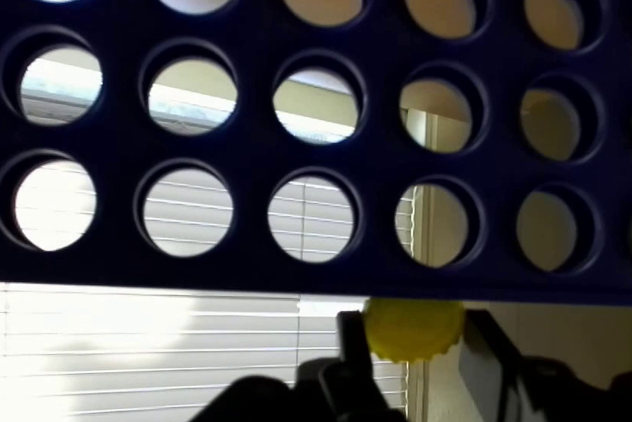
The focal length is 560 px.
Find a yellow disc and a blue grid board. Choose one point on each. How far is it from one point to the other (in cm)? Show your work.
Yellow disc: pixel (412, 327), depth: about 16.3 cm
Blue grid board: pixel (382, 52), depth: about 15.8 cm
Gap across the image: about 7.9 cm
Depth gap = 16.3 - 15.8 = 0.5 cm
Total distance = sqrt(gap across the image^2 + depth gap^2) = sqrt(7.9^2 + 0.5^2) = 7.9 cm
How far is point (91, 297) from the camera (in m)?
0.593
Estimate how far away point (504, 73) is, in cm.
16.3
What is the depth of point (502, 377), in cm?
13.4
